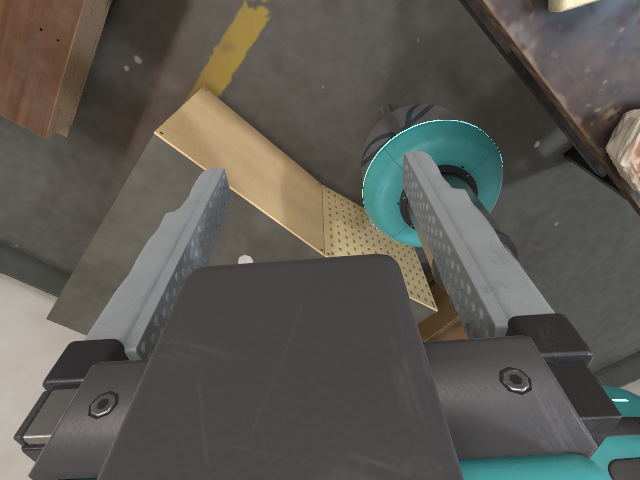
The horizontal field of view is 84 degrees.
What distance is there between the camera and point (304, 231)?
974mm

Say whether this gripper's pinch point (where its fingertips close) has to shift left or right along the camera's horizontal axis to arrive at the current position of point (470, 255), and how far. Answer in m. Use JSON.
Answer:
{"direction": "right", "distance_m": 0.044}

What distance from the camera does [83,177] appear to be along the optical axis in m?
1.284

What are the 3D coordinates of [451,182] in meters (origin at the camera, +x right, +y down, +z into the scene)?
(0.300, -0.131, 0.811)

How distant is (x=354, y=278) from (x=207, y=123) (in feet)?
3.359

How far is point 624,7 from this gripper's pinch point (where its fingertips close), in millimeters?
394

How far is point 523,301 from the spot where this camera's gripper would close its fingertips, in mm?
107

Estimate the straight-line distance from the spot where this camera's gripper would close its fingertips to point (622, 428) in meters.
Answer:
0.410

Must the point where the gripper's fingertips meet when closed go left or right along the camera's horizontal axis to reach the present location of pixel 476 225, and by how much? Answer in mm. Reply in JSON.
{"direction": "right", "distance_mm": 50}

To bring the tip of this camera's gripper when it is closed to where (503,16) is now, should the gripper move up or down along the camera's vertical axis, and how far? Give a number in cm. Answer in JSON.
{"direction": "up", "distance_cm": 18.7}

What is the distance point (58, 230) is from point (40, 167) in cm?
27.4

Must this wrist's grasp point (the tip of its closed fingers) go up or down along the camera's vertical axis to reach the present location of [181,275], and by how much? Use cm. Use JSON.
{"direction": "down", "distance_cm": 4.0}

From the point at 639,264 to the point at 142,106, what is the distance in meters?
2.082

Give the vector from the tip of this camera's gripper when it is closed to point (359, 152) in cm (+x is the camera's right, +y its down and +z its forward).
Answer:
(14.0, -27.6, 107.6)

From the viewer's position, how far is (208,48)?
104.8 centimetres

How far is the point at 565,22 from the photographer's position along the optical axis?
1.143ft

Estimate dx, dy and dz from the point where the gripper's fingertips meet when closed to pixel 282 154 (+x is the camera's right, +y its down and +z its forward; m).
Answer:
(-0.126, -0.263, 1.053)

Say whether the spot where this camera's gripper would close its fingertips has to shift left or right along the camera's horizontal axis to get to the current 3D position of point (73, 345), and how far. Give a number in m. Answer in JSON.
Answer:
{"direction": "left", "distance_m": 0.053}

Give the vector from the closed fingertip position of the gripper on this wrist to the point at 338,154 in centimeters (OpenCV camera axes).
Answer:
(6.7, -27.0, 107.9)

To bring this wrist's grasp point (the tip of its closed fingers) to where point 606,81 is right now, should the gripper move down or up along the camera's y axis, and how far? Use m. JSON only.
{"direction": "up", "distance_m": 0.140}
